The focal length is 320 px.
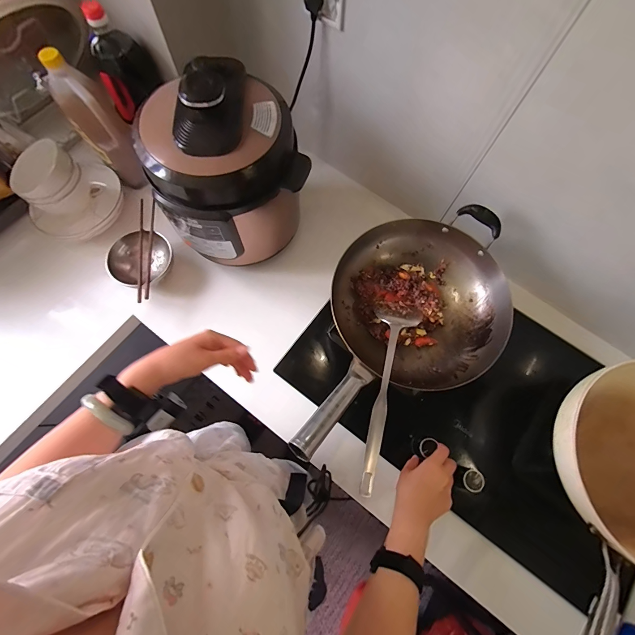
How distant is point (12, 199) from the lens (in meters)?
0.735

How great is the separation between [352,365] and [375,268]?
223mm

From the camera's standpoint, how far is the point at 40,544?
0.639 feet

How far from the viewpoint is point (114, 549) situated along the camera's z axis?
0.203 metres

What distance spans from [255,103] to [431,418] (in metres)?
0.713

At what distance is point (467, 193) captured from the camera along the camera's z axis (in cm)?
64.9

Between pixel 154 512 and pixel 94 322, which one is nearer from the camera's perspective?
pixel 154 512

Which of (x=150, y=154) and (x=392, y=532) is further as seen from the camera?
(x=150, y=154)

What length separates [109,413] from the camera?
39.8 centimetres

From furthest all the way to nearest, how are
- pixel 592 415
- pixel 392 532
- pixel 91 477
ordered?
pixel 592 415 > pixel 392 532 > pixel 91 477

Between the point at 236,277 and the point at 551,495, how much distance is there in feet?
2.469

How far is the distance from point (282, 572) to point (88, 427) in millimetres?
284

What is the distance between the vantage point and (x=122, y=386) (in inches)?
15.88

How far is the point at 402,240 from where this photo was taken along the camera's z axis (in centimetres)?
65.5

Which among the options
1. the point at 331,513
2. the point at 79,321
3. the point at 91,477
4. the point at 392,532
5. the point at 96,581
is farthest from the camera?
the point at 331,513

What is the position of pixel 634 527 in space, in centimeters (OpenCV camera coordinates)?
(52.1, 34.5, 53.0)

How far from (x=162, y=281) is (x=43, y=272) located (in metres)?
0.491

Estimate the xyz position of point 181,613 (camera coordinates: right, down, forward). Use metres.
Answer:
(-0.087, 0.190, 0.207)

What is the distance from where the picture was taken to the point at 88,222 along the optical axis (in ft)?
2.470

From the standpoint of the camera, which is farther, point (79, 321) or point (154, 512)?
point (79, 321)

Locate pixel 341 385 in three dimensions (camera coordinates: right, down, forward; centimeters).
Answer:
(3.8, 10.6, 50.1)

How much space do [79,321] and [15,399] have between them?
299mm

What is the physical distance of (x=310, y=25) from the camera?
57.0 centimetres
